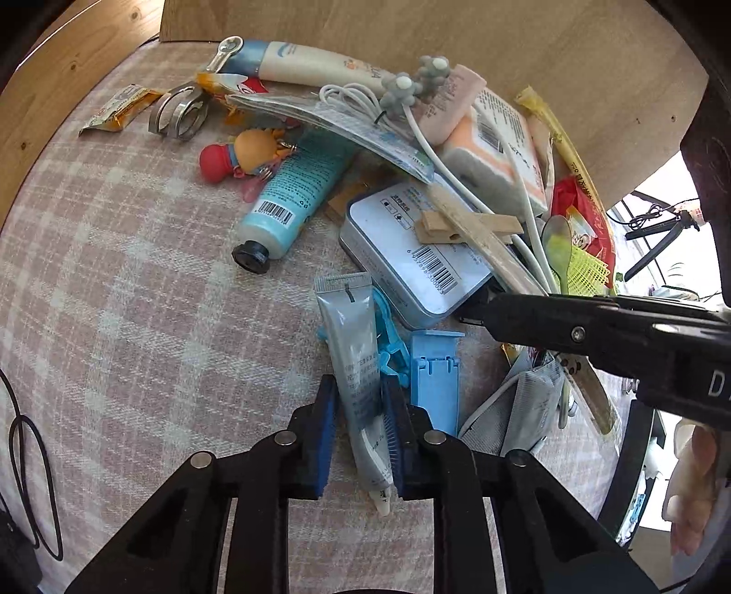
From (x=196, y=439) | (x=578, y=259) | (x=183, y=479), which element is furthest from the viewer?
(x=578, y=259)

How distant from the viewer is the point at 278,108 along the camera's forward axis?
0.10m

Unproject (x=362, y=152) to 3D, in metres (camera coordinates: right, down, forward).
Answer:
(0.001, -0.098, 0.156)

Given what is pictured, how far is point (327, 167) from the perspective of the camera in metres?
0.13

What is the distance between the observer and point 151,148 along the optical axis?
0.359 feet

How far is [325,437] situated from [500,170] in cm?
16.4

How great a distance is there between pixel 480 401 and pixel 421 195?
0.12m

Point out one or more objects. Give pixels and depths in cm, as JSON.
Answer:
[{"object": "grey squeeze tube", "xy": [354, 352], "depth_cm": 10.0}, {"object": "teal tube", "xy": [297, 192], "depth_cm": 11.7}, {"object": "blue plastic stand", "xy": [434, 379], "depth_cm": 12.9}]

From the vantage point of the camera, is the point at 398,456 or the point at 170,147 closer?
the point at 398,456

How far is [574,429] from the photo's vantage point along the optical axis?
0.617ft

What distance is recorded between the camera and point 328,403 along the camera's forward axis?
98 mm

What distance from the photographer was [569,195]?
0.20 meters

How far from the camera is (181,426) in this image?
97 millimetres

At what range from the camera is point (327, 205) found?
0.459 feet

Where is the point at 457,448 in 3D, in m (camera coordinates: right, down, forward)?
(0.027, 0.039, 0.070)

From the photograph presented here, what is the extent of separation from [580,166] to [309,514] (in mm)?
365

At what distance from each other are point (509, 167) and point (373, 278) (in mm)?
113

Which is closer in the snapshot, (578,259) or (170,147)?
(170,147)
